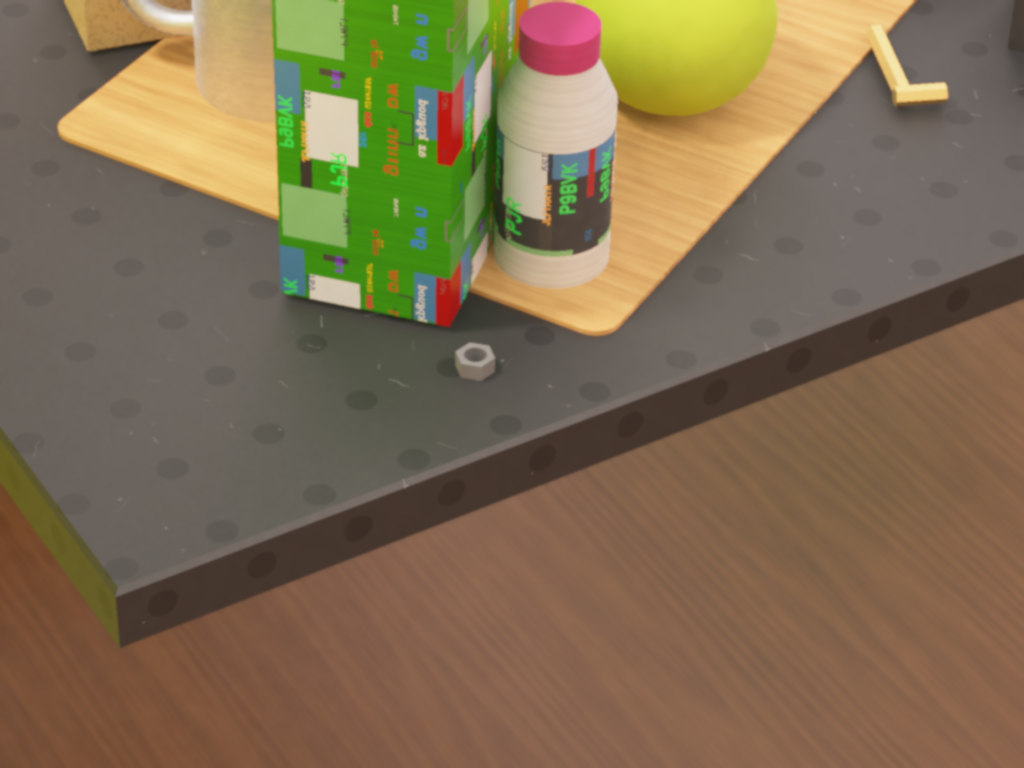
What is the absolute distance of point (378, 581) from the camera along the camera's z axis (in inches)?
84.68

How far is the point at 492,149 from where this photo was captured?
1119 millimetres

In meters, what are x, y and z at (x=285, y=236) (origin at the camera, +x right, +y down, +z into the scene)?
(-0.084, -0.055, 1.106)

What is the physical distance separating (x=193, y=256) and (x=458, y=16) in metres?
0.173

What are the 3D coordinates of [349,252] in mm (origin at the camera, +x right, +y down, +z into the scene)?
(-60, -49, 1102)

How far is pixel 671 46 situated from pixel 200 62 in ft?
0.639

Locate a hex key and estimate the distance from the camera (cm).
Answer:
(897, 76), 123.7 cm

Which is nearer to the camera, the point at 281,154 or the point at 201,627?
the point at 281,154

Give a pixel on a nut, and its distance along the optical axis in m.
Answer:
(475, 361), 1.098 m

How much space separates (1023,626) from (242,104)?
3.524ft

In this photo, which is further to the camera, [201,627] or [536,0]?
[201,627]

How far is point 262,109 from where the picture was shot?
120.9 centimetres

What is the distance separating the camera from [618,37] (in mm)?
1181

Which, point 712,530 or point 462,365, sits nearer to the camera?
point 462,365

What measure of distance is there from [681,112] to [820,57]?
89 millimetres

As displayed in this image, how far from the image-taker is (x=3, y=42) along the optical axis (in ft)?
4.130

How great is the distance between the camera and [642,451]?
7.448 ft

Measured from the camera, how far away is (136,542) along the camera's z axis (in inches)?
40.05

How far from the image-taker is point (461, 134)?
1.068 m
